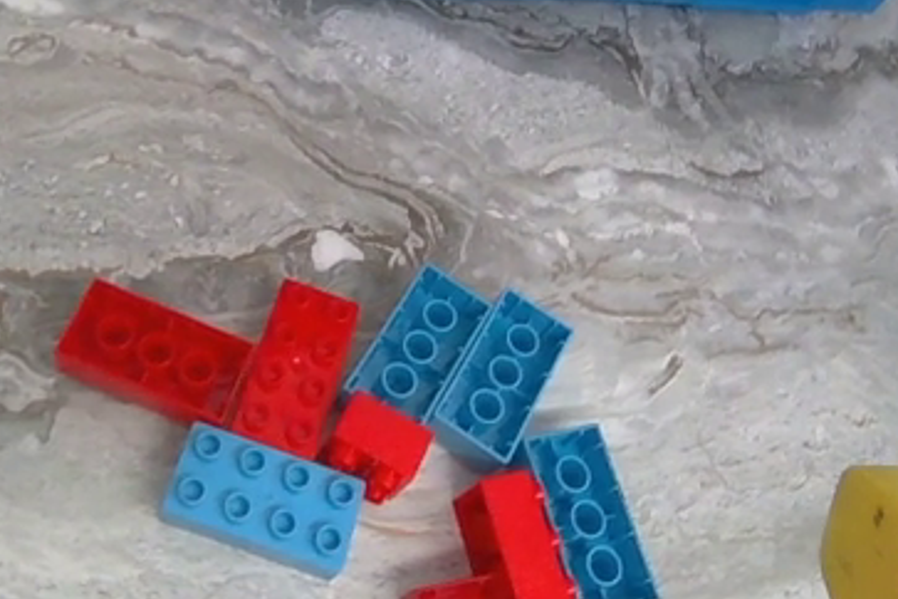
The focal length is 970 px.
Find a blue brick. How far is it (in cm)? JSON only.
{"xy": [243, 493], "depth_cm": 32.3}
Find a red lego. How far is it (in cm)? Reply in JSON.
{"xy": [379, 444], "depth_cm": 33.3}
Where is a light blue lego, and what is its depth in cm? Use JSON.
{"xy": [434, 320], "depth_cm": 38.3}
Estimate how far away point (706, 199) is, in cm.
46.0
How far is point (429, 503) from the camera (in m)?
0.357
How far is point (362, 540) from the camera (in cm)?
34.5
